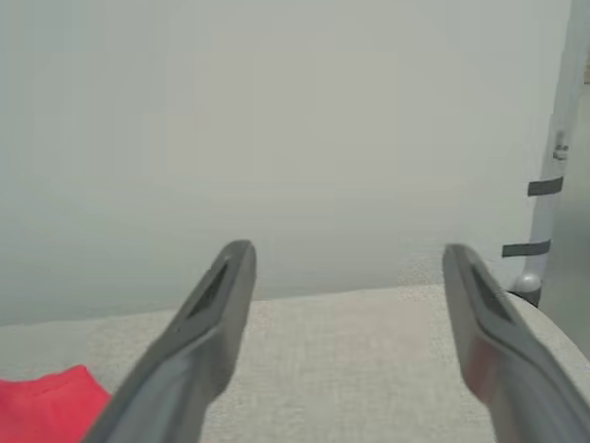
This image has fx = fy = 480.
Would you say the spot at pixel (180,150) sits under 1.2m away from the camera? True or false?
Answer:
True.
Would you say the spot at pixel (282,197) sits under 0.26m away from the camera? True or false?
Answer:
False.
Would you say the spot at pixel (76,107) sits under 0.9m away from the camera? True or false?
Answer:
True.
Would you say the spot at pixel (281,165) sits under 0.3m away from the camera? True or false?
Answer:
False.
